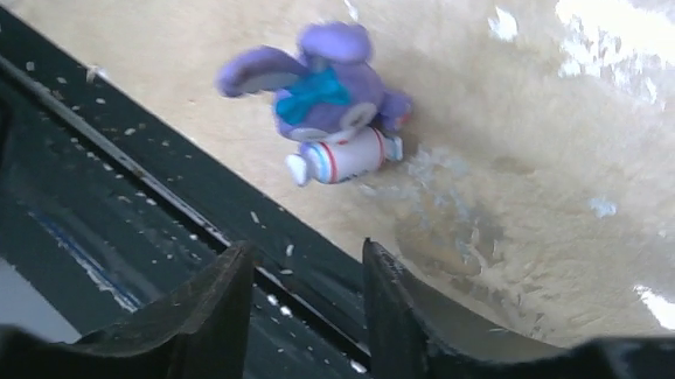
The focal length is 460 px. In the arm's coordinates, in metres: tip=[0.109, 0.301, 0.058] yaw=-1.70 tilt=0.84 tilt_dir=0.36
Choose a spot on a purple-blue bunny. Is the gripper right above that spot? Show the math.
Purple-blue bunny: at (331, 95)
Going straight down, the gripper lands at: (363, 221)
Error right in the picture ≈ 0.015 m, after correcting for the viewing angle (in raw pixels, the point is left of the landing spot)
Error up in the picture ≈ 0.048 m
Picture right, in the arm's axes = (cos(yaw), sin(yaw)) = (cos(-1.70), sin(-1.70)) = (-0.129, -0.992)
Picture up, in the arm's axes = (-sin(yaw), cos(yaw)) = (0.992, -0.129)
Move = error right × picture right + error up × picture up = 0.015 × (-0.129, -0.992) + 0.048 × (0.992, -0.129) = (0.046, -0.021) m
Goal = tip + move = (0.109, 0.301) + (0.046, -0.021) = (0.155, 0.280) m
Length of the move = √(0.046² + (-0.021)²) = 0.051 m
Lined up (within 0.02 m)? 0.051 ≥ 0.02, so no
